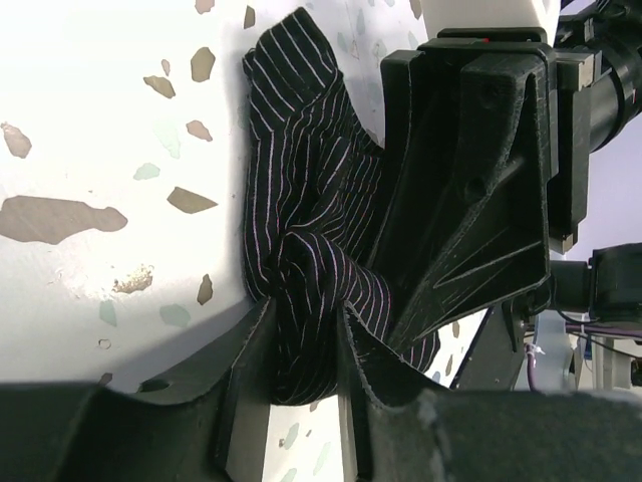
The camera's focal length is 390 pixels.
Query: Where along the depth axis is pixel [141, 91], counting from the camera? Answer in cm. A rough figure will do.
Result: 12
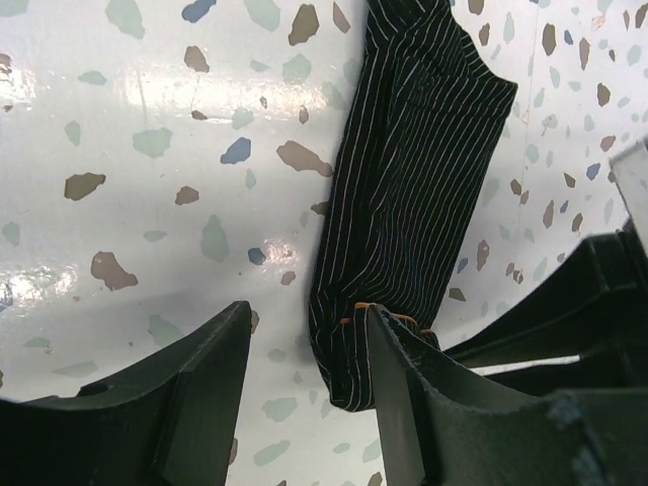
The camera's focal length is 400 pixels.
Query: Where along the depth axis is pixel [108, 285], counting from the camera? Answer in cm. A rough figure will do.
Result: 16
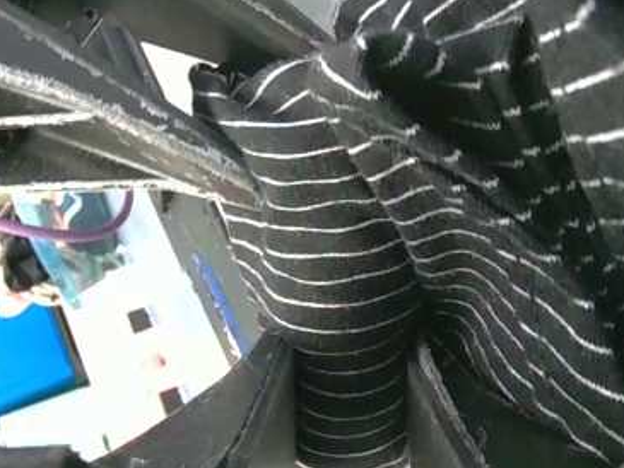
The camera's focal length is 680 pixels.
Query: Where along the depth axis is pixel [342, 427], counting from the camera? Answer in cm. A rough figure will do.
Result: 13
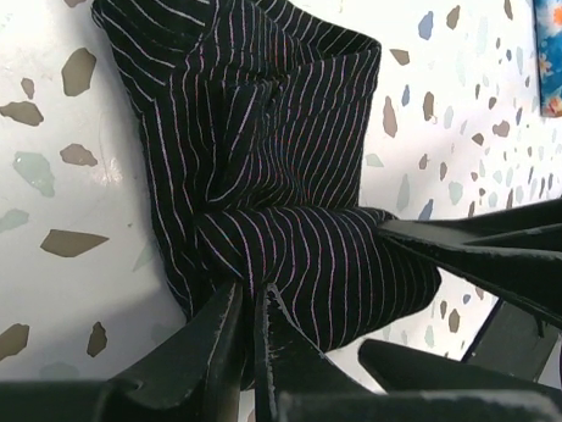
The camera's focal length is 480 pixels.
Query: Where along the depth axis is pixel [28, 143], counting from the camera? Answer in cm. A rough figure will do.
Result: 12
